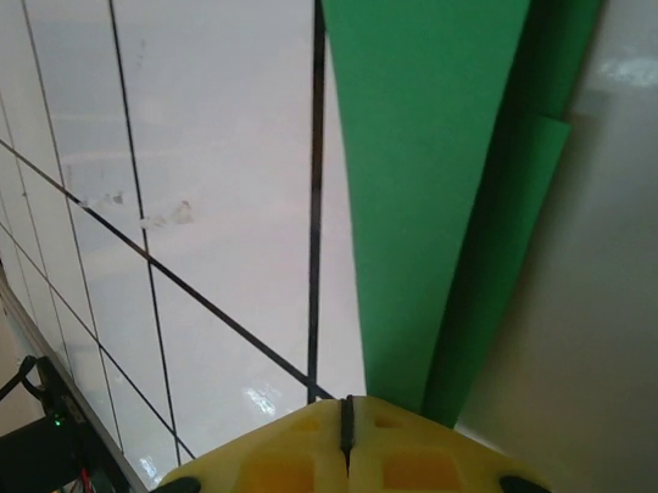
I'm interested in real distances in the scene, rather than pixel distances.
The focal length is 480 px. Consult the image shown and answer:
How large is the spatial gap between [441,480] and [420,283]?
3.1 centimetres

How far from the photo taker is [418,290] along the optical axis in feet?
0.27

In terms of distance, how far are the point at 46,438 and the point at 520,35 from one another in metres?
0.47

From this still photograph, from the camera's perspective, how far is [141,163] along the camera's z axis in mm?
174

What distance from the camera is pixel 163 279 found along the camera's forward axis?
0.624 ft

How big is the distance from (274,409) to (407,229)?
3.73 inches

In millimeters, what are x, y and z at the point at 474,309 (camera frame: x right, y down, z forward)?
(24, 11, 80)

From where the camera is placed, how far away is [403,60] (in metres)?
0.07

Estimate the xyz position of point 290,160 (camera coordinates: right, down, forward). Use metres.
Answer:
(-0.009, -0.020, 0.111)

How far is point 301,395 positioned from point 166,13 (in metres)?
0.11

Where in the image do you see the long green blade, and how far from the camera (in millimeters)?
(435,134), 74 millimeters

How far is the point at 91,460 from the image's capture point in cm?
41.2

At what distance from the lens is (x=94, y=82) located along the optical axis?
185mm

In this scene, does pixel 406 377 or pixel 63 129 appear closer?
pixel 406 377

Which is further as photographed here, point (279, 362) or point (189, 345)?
point (189, 345)

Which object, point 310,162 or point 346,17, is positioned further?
point 310,162

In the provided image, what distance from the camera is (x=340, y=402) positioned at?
0.09m

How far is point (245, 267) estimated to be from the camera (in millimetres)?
140
